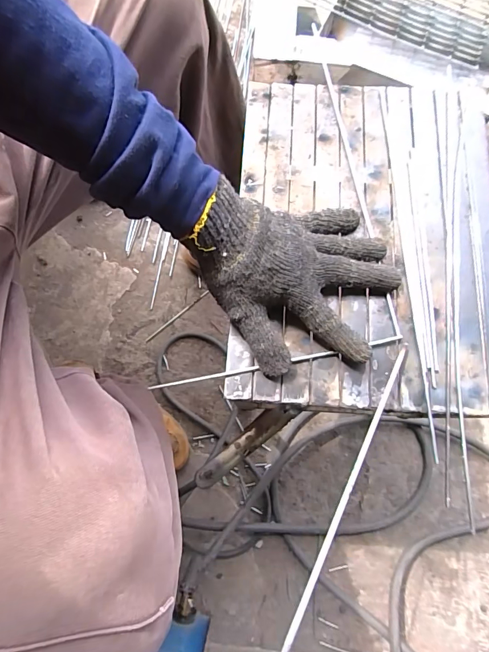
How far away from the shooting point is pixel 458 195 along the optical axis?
37.7cm

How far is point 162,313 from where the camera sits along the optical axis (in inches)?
29.79

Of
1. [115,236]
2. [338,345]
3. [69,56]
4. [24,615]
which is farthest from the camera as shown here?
[115,236]

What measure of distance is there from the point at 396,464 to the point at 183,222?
24.29 inches

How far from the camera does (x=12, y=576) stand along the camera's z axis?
14.7cm

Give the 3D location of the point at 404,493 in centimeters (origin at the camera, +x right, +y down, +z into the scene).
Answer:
(28.2, 29.4, 67.4)

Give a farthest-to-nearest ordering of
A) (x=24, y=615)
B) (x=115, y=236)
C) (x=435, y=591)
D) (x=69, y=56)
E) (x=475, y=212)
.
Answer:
(x=115, y=236) → (x=435, y=591) → (x=475, y=212) → (x=69, y=56) → (x=24, y=615)

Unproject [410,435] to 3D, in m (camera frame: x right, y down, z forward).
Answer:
(0.303, 0.198, 0.694)

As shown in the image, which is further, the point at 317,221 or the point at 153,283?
the point at 153,283

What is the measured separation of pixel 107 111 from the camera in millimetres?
216

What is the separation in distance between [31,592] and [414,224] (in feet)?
1.269

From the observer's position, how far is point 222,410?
2.348ft

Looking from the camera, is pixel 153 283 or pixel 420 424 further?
pixel 153 283

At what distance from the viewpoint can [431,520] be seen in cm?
66.6

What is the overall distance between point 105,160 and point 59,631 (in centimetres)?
23.5

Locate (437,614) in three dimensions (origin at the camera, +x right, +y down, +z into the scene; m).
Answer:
(0.316, 0.469, 0.632)

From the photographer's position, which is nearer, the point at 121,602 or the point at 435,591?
the point at 121,602

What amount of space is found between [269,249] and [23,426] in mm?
205

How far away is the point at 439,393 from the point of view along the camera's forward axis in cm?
32.7

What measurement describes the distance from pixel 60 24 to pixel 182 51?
0.193m

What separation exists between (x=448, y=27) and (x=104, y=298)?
34.94 inches

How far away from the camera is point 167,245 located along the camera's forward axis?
0.787 metres

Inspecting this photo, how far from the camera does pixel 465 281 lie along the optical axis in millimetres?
353
